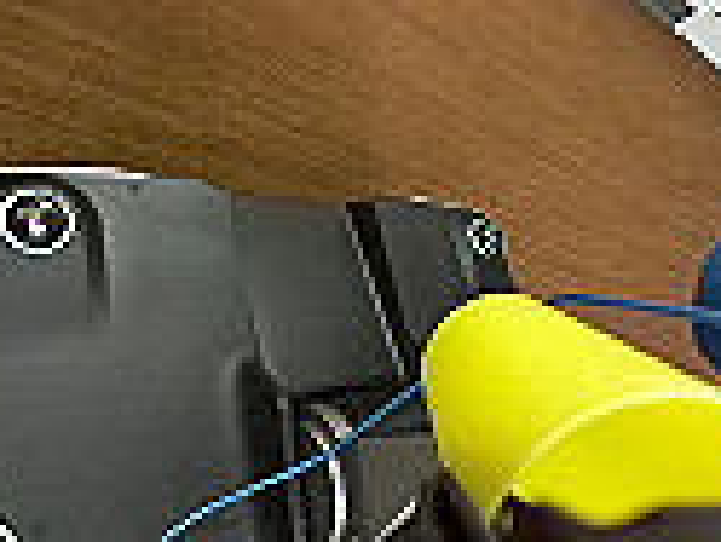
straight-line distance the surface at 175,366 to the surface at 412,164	0.582 m
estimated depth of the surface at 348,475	0.389 m
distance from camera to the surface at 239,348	0.478 m
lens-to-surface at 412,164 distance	0.904 m
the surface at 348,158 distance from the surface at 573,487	0.718 m
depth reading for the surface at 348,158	0.835 m
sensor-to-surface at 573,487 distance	0.168 m
